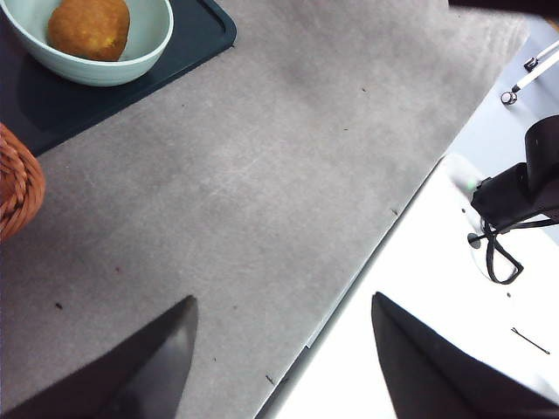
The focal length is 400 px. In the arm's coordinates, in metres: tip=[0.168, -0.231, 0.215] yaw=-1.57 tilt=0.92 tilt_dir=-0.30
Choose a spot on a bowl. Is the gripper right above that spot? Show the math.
Bowl: pixel (149, 39)
Spot straight below the gripper: (186, 377)
Error right in the picture ≈ -0.072 m
Error up in the picture ≈ 0.264 m
Picture right, in the arm's axes = (cos(yaw), sin(yaw)) = (cos(-1.57), sin(-1.57)) = (0.001, -1.000)
Picture up, in the arm's axes = (-sin(yaw), cos(yaw)) = (1.000, 0.001)
Move = error right · picture right + error up · picture up = -0.072 · (0.001, -1.000) + 0.264 · (1.000, 0.001) = (0.264, 0.072) m
Goal = tip + move = (0.168, -0.231) + (0.264, 0.072) = (0.432, -0.159) m
Length of the move = √(0.264² + 0.072²) = 0.274 m
Lined up (within 0.02 m)? 0.274 ≥ 0.02, so no
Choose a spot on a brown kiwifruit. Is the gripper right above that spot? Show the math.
Brown kiwifruit: pixel (90, 29)
Spot straight below the gripper: (186, 377)
Error right in the picture ≈ -0.112 m
Error up in the picture ≈ 0.234 m
Picture right, in the arm's axes = (cos(yaw), sin(yaw)) = (cos(-1.57), sin(-1.57)) = (0.001, -1.000)
Picture up, in the arm's axes = (-sin(yaw), cos(yaw)) = (1.000, 0.001)
Move = error right · picture right + error up · picture up = -0.112 · (0.001, -1.000) + 0.234 · (1.000, 0.001) = (0.234, 0.112) m
Goal = tip + move = (0.168, -0.231) + (0.234, 0.112) = (0.402, -0.119) m
Length of the move = √(0.234² + 0.112²) = 0.259 m
Lined up (within 0.02 m)? 0.259 ≥ 0.02, so no
